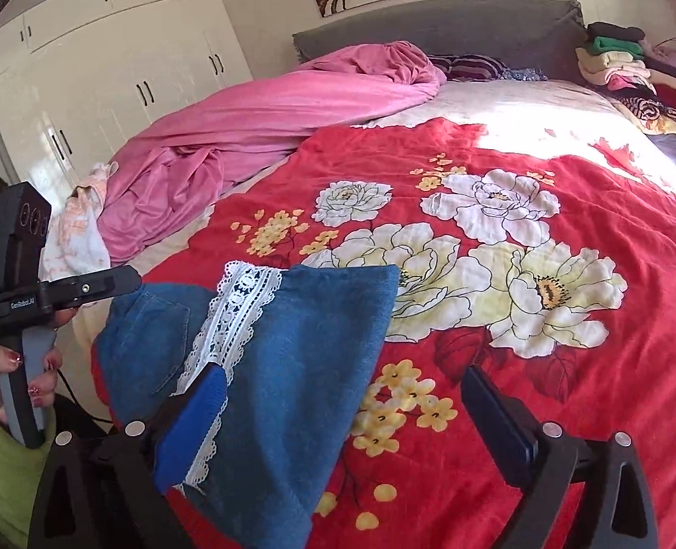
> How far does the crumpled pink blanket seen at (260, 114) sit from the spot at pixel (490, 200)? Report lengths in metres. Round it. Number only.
0.63
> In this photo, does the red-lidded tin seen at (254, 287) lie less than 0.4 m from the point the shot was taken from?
No red-lidded tin in this image.
